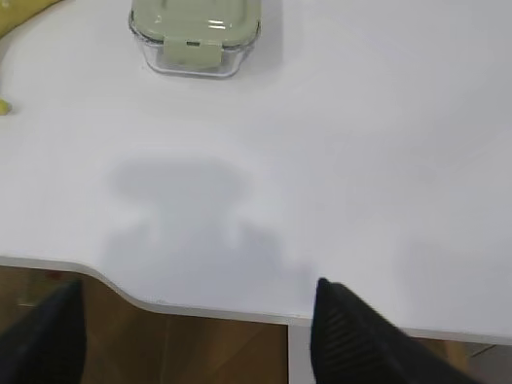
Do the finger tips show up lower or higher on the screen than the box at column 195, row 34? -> lower
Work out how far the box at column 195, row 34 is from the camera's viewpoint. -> 14.5 inches
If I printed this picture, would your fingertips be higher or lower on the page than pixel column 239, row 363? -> higher
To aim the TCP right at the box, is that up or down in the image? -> up
